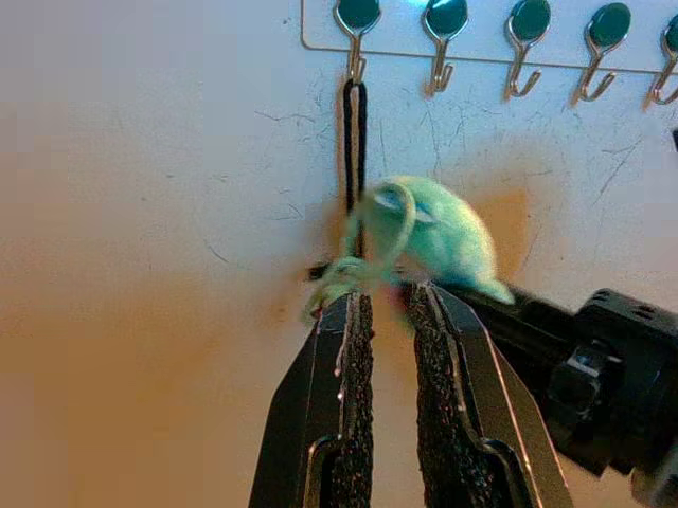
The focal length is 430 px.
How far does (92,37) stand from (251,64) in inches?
2.55

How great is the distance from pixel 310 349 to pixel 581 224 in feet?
0.764

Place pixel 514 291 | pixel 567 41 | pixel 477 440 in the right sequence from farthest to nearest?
pixel 567 41 > pixel 514 291 > pixel 477 440

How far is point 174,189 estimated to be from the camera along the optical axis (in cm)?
20.7

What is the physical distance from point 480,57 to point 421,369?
175 millimetres

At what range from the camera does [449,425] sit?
7.2 centimetres

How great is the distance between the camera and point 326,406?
7.0 cm

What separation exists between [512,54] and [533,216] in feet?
0.296

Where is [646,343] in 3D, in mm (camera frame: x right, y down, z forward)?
(91, 27, 128)

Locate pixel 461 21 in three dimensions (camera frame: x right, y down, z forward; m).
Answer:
(0.054, -0.106, 0.196)

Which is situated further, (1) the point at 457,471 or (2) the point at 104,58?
(2) the point at 104,58

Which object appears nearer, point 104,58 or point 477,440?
point 477,440

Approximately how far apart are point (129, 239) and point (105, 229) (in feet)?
0.039

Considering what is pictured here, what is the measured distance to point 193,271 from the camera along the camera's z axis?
223 mm

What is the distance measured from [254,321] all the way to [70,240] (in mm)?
98

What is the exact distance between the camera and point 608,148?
242mm

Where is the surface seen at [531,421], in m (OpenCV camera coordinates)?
(0.029, 0.026, 0.067)

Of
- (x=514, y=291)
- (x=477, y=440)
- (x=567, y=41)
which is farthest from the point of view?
(x=567, y=41)

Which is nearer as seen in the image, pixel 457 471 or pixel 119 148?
pixel 457 471

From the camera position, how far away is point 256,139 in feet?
0.673

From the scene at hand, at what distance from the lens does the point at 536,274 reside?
0.263 m

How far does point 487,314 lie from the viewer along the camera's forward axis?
14.7cm

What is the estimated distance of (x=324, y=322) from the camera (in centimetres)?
8.9
